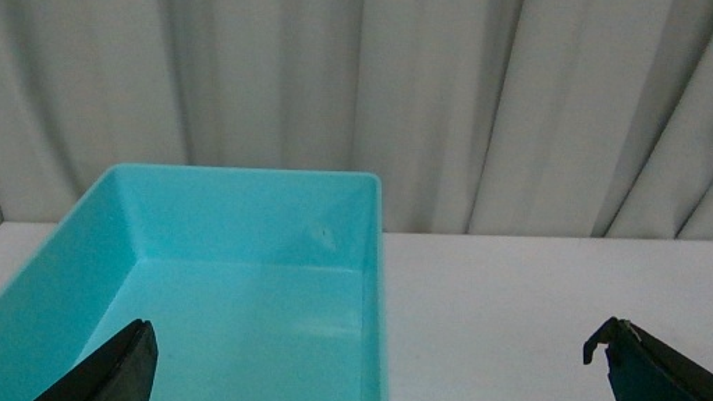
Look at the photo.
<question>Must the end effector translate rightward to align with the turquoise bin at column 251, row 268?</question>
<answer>No</answer>
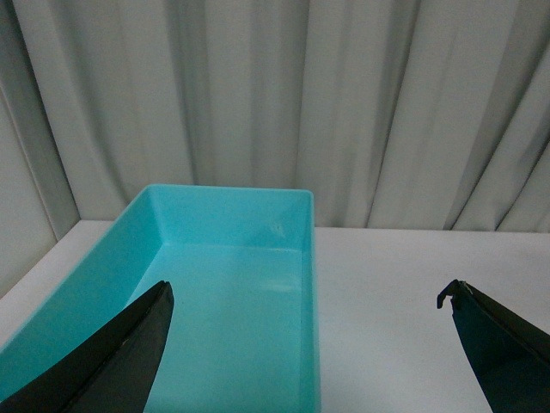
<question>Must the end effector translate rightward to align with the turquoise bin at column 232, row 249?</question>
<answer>No</answer>
